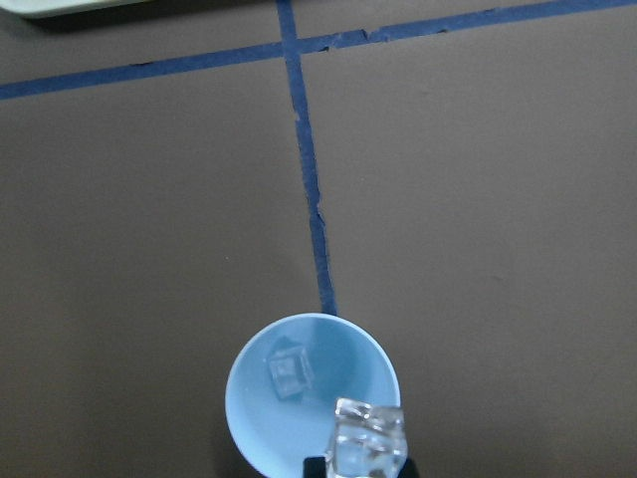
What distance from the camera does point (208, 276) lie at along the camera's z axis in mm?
289

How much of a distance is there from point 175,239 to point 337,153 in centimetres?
11.6

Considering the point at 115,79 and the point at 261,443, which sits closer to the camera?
the point at 261,443

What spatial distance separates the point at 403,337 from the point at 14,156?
271mm

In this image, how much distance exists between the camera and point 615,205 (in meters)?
0.29

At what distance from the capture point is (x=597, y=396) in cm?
28.4

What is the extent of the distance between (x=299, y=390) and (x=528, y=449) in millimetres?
146

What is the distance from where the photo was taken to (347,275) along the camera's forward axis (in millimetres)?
288

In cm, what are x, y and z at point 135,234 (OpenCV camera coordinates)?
(-11.6, -0.2, 29.0)

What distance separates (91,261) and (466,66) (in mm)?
267

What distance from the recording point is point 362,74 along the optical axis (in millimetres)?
293

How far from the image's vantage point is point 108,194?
29.1 centimetres

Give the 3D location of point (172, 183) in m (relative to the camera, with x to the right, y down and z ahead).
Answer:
(-0.093, -0.034, 0.291)

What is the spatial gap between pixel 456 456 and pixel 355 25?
0.28 m

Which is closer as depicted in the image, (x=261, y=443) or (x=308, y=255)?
(x=261, y=443)

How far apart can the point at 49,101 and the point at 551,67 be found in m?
0.32

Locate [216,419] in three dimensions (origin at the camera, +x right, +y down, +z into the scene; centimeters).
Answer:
(-6.4, 11.3, 28.5)

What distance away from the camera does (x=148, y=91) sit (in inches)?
11.54

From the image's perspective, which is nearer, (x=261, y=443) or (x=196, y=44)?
(x=261, y=443)

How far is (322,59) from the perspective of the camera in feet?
0.96

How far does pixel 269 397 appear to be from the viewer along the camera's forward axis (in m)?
0.26
